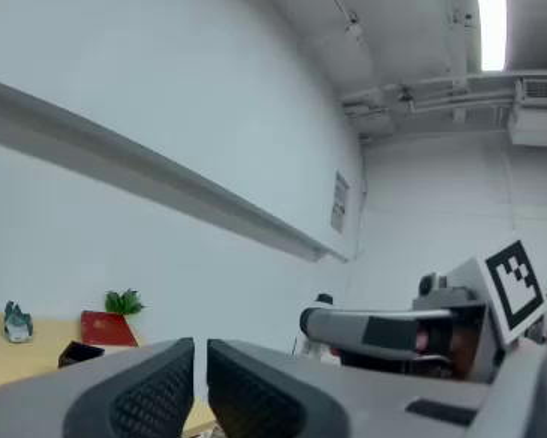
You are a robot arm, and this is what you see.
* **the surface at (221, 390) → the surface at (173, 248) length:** 1.04 metres.
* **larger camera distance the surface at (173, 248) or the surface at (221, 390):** The surface at (173, 248).
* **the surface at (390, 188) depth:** 2.98 metres.
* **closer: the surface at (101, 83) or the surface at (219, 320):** The surface at (101, 83).
